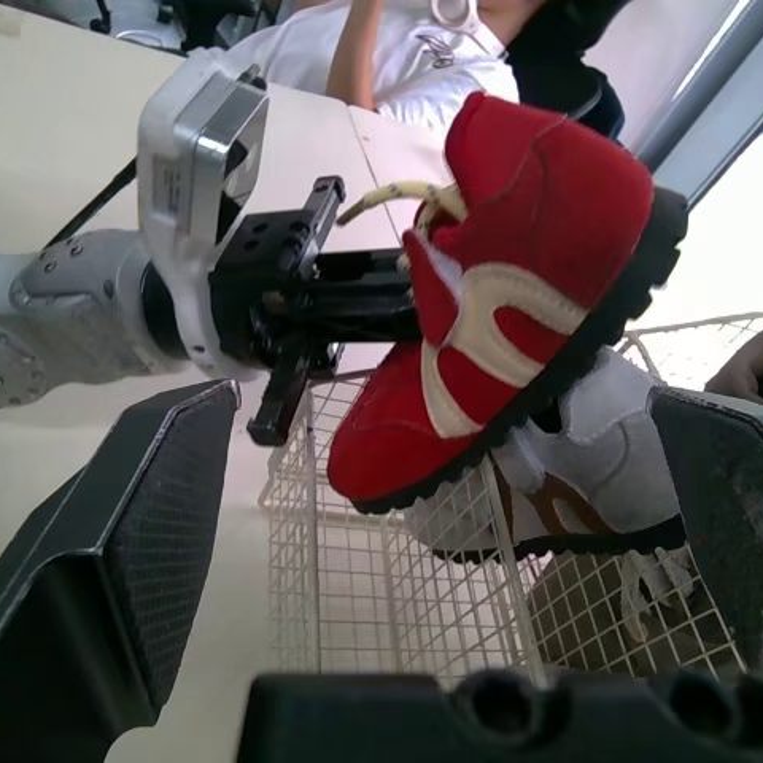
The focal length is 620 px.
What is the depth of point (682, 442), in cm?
9.5
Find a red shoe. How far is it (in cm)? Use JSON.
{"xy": [526, 285], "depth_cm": 14.0}
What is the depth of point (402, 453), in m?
0.178
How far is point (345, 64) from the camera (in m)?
0.876
